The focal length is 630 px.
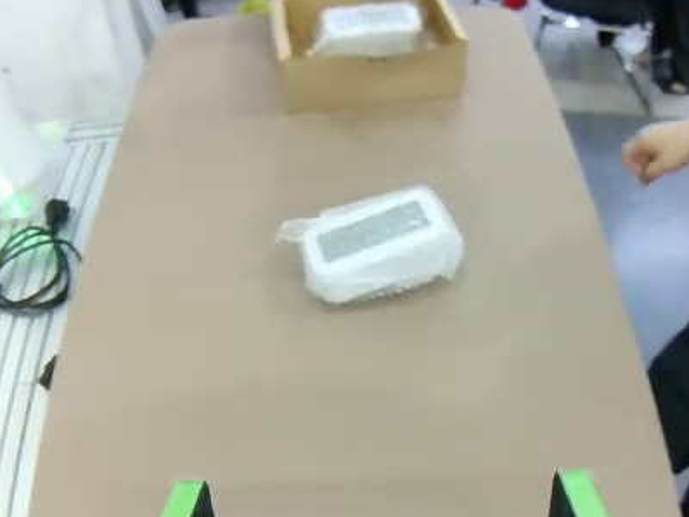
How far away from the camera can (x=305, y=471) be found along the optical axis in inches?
20.68

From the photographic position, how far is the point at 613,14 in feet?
6.495

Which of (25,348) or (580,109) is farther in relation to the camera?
(580,109)

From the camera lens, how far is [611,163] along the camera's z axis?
80.51 inches

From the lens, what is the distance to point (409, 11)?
0.877 metres

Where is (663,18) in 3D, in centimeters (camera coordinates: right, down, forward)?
(125.3, -98.9, 217.6)

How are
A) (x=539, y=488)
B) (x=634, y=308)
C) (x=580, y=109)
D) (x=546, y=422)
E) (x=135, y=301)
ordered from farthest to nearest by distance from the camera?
(x=580, y=109)
(x=634, y=308)
(x=135, y=301)
(x=546, y=422)
(x=539, y=488)

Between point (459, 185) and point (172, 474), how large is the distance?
17.70 inches

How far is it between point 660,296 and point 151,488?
1.625 metres

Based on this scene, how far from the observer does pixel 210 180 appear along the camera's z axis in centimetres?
75.8

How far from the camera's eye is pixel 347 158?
30.22 inches

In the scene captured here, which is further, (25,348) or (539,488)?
(25,348)

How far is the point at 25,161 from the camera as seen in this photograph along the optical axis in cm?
93.0

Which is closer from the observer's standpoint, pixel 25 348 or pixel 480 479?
pixel 480 479

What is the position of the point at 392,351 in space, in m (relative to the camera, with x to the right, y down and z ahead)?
(0.045, 0.089, 0.596)

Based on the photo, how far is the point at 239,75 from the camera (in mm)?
894

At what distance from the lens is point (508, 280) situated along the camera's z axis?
2.099 ft

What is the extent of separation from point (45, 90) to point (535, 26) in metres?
1.950

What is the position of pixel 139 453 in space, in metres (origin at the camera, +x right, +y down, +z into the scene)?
(-0.191, 0.176, 0.541)

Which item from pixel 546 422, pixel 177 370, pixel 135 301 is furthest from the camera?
pixel 135 301

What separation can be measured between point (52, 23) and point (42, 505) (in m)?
1.781

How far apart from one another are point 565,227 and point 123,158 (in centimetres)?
56.0

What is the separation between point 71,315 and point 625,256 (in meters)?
1.631
